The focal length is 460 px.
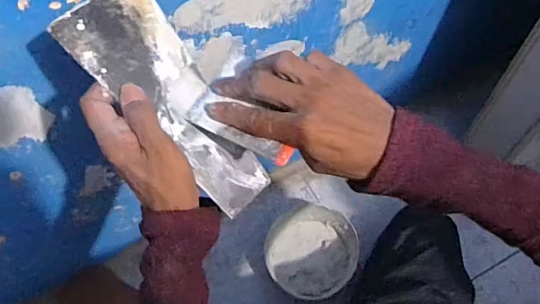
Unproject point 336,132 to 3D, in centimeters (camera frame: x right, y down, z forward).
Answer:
(4.9, -1.4, 33.7)

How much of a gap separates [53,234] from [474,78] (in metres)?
0.807

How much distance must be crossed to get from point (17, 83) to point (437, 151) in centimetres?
41.3

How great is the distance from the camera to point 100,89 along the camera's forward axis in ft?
1.199

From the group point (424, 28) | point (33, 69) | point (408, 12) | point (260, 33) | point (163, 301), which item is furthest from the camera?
point (424, 28)

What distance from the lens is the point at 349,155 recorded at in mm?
340

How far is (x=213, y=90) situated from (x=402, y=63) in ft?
1.973

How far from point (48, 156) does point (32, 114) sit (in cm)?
8.3

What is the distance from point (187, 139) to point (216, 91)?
0.049 m

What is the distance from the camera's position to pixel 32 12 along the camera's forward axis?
0.416 m

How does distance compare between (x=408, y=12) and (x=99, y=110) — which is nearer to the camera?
(x=99, y=110)

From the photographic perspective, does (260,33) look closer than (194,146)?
No

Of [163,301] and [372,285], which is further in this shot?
[372,285]

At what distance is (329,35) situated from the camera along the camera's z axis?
0.690 metres

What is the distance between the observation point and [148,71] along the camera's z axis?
38.6 centimetres

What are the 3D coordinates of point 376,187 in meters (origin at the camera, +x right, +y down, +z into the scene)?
(0.082, 0.027, 0.352)

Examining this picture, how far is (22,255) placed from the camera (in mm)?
730

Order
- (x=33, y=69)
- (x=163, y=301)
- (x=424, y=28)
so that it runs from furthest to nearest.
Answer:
(x=424, y=28)
(x=33, y=69)
(x=163, y=301)

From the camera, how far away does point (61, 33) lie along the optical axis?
35.4 centimetres

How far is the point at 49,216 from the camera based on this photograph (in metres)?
0.702

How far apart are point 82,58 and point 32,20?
4.11 inches

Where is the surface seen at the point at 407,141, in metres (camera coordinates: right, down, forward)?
(0.102, -0.008, 0.341)

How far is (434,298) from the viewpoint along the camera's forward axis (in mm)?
700
